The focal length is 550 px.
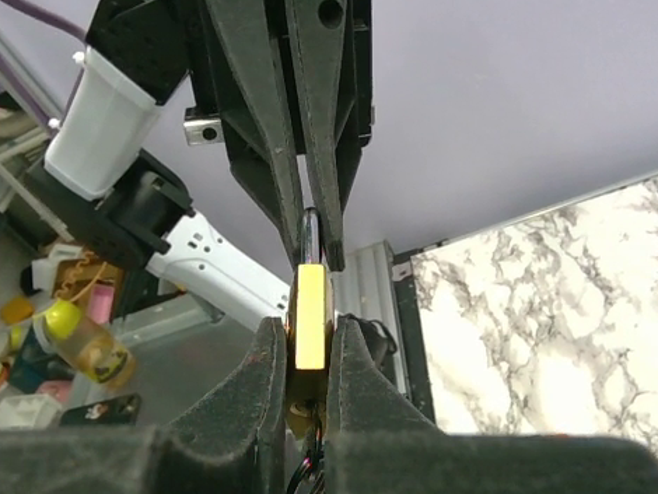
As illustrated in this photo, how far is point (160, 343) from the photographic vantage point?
93.5cm

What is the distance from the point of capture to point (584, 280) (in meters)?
0.663

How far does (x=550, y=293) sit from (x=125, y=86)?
540 millimetres

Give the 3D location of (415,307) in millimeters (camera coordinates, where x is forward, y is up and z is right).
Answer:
(754, -83, 119)

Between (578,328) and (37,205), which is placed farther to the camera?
(37,205)

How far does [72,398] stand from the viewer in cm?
91.4

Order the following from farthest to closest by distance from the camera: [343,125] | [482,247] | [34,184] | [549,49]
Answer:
[482,247] → [549,49] → [34,184] → [343,125]

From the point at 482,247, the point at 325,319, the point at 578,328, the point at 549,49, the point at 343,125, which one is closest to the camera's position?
the point at 325,319

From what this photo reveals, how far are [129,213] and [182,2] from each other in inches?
13.28

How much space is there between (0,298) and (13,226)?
1.140 ft

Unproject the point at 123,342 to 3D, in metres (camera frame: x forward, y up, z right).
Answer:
(0.977, -0.169, -0.363)

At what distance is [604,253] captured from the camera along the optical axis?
679mm

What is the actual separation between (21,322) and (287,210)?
2654 mm

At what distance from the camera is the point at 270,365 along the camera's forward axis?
0.105 metres

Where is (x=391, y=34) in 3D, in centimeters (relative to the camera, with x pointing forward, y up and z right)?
(65.2, 25.1, 7.4)

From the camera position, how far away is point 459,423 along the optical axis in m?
0.604

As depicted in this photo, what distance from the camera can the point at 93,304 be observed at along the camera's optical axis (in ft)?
6.877

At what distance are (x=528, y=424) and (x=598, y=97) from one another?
42.9cm

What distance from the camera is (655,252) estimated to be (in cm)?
64.8

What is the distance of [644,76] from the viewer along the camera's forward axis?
0.686m

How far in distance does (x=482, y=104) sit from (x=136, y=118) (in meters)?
0.474

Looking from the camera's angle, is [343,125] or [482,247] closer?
[343,125]

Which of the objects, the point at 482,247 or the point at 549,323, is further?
the point at 482,247
